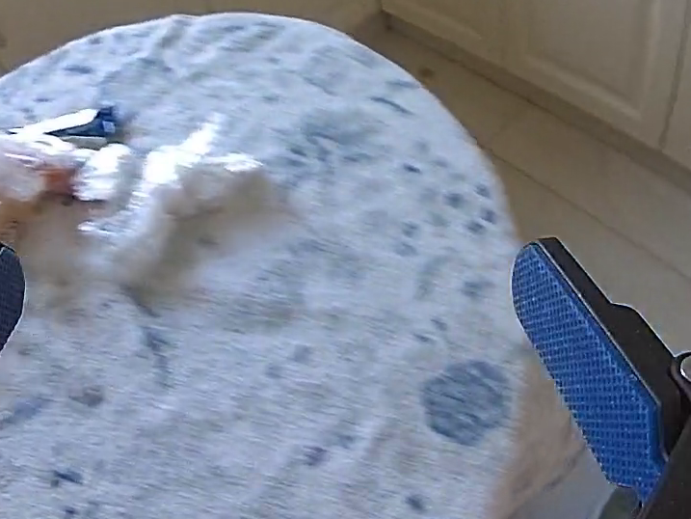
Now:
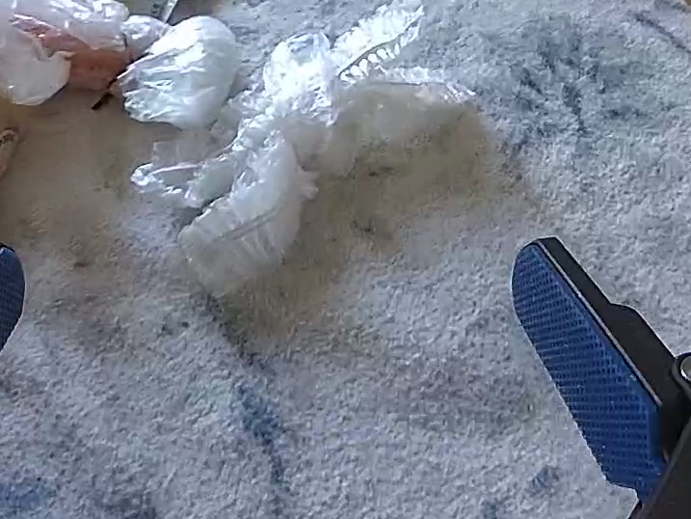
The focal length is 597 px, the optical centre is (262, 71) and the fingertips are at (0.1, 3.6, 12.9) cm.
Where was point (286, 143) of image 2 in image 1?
[156, 200]
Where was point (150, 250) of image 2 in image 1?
[96, 269]
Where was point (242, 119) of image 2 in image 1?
[133, 191]
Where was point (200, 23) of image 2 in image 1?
[116, 147]
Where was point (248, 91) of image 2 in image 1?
[138, 178]
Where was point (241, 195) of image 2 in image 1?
[134, 226]
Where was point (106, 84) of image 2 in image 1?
[67, 188]
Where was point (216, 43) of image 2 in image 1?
[124, 157]
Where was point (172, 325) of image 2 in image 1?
[108, 302]
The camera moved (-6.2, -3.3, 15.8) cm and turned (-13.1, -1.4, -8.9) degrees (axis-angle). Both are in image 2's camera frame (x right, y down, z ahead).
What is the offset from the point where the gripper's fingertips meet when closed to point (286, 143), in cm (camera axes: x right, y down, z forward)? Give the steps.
Same point in image 1: (156, 200)
Lens distortion: small
Without the rotation = (156, 200) rotated by (13.1, 1.4, 8.9) degrees = (165, 46)
Parallax in x = 165 − 286 = -121 px
Pixels from centre = 165 − 262 = -97 px
Depth = (focal length × move right − pixels from centre × move ahead) ÷ parallax = (597 × (-6.2) − (-97) × 15.8) ÷ (-121) = (-3701.4 − (-1532.6)) ÷ (-121) = -2168.8 ÷ (-121) = 17.9 cm
Right of the camera = (x − centre x) × depth ÷ focal length = (286 − 262) × 17.9 ÷ 597 = 0.7 cm
Down from the camera = (y − centre y) × depth ÷ focal length = (143 − 71) × 17.9 ÷ 597 = 2.2 cm
Offset = (right, down, depth) − fingertips = (0.7, 2.2, 17.9) − (0.1, 3.6, 12.9) = (0.6, -1.4, 5.0) cm
Between the fingers? no
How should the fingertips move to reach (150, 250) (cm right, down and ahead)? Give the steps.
Same point in image 1: (96, 269)
Lens distortion: too large to triangulate
Estimated depth ≈ 17.7 cm
Right of the camera ≈ -3.4 cm
Down from the camera ≈ 5.5 cm
Offset = (right, down, depth) − fingertips = (-3.4, 5.5, 17.7) − (0.1, 3.6, 12.9) = (-3.5, 1.9, 4.8) cm
Between the fingers? no
